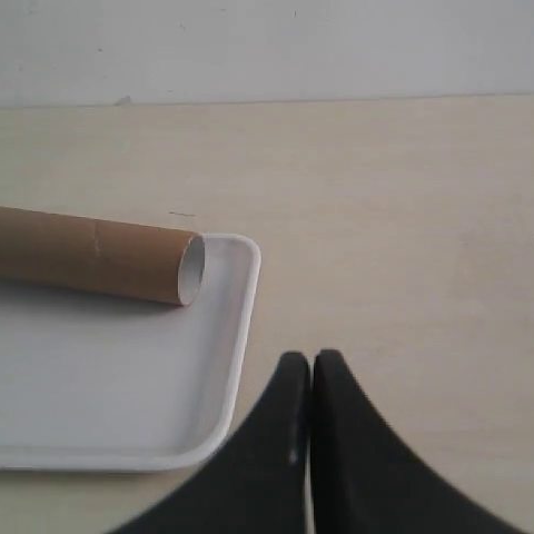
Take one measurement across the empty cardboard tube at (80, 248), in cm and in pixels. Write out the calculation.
Actual span ≈ 4.9 cm
Edges: (75, 290), (85, 218)
Span in the image = sqrt((85 - 75)^2 + (290 - 218)^2) = 73 px
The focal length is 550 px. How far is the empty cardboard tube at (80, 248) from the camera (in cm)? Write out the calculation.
Distance from the camera = focal length * actual span / span in the image = 550 * 4.9 / 73 = 36.9 cm
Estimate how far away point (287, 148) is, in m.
0.567
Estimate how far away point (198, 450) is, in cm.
28.4
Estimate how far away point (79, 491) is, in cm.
27.3
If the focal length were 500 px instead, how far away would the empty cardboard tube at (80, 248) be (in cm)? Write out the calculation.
Distance from the camera = focal length * actual span / span in the image = 500 * 4.9 / 73 = 33.6 cm
